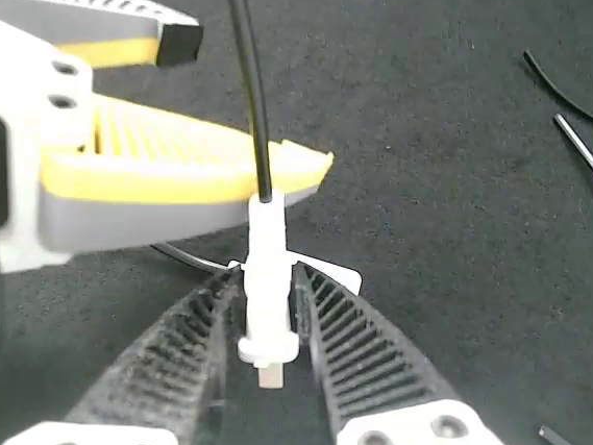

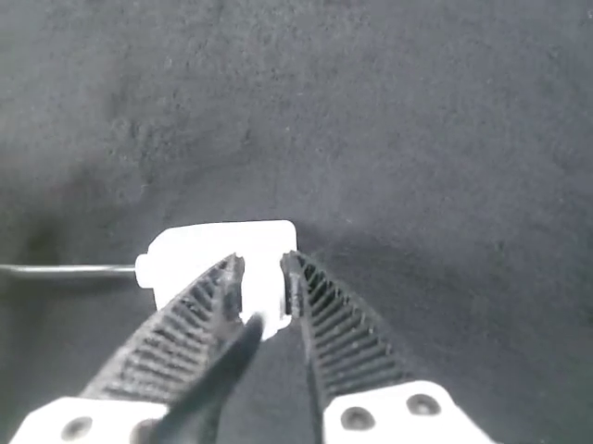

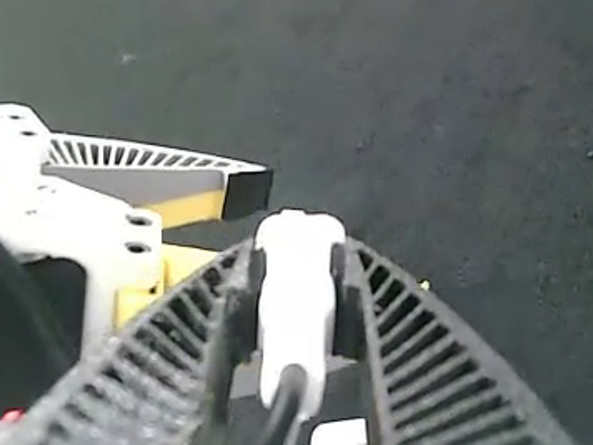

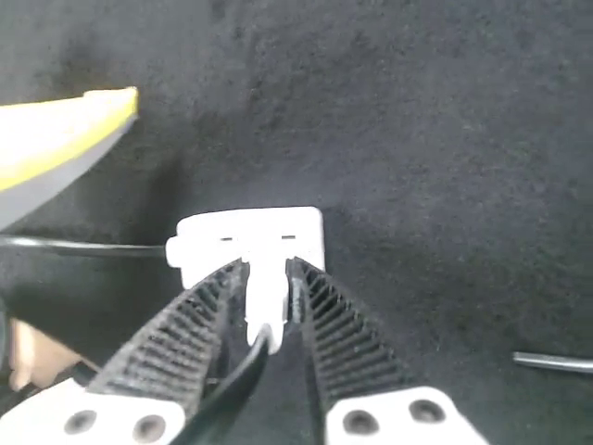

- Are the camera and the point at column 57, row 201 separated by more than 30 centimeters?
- No.
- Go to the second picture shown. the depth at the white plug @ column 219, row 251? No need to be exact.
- Close to 14 centimeters.
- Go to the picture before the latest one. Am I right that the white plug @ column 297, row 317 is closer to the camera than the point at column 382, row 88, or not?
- Yes.
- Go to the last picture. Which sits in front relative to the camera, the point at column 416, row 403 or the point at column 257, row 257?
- That's the point at column 416, row 403.
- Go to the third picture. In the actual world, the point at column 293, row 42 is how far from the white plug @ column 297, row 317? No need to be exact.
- About 24 centimeters.
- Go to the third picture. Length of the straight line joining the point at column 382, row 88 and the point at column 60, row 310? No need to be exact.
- The distance is about 19 centimeters.
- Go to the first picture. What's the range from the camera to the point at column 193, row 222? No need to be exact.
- Its depth is about 10 centimeters.
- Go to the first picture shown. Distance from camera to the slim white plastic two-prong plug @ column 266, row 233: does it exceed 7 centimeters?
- Yes.
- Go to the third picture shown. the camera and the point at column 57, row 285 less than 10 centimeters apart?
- No.
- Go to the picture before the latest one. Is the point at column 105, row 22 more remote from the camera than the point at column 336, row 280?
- Yes.
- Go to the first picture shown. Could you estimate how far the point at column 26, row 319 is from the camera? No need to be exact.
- About 20 centimeters from the camera.
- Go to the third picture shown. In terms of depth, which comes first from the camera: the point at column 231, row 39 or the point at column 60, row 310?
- The point at column 60, row 310 is nearer.
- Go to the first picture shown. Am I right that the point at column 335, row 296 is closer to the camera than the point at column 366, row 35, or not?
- Yes.
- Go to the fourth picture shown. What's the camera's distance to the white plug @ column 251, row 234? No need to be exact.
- It's about 14 centimeters away.
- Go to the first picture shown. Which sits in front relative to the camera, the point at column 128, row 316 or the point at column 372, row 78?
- It looks like the point at column 128, row 316 is nearer.
